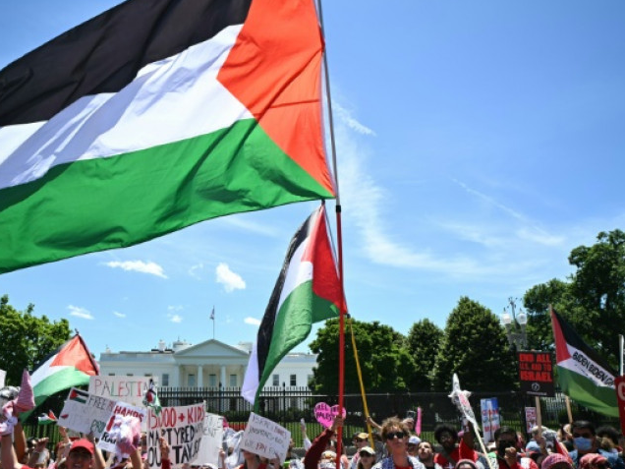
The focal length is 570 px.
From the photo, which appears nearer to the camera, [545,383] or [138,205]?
[138,205]

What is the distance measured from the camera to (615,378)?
11040mm

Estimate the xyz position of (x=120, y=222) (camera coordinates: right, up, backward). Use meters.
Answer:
(-1.78, 0.11, -5.18)

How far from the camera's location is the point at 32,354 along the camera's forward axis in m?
35.2

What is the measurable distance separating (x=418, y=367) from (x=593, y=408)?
40.0m

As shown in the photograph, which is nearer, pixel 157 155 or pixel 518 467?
pixel 157 155

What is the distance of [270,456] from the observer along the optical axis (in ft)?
19.2

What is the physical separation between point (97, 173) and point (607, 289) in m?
54.5

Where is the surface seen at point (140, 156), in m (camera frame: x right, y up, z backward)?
(-1.65, 0.74, -5.35)

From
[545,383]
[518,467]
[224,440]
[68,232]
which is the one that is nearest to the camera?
[68,232]

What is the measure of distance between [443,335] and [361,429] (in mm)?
27445

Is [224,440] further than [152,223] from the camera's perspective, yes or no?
Yes

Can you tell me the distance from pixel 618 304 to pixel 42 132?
5465 centimetres

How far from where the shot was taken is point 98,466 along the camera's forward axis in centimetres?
424

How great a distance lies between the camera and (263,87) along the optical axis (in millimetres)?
5558

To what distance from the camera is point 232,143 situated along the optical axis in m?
5.40

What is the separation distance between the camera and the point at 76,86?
5.43 meters

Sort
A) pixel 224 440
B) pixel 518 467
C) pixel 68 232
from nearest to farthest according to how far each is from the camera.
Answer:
1. pixel 68 232
2. pixel 518 467
3. pixel 224 440

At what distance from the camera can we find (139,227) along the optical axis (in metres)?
5.16

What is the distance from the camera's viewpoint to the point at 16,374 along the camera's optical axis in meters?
33.9

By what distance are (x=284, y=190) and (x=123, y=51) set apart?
2.12 metres

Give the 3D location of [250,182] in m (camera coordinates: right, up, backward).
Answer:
(-0.58, 0.48, -5.30)

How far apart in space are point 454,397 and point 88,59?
6712 millimetres
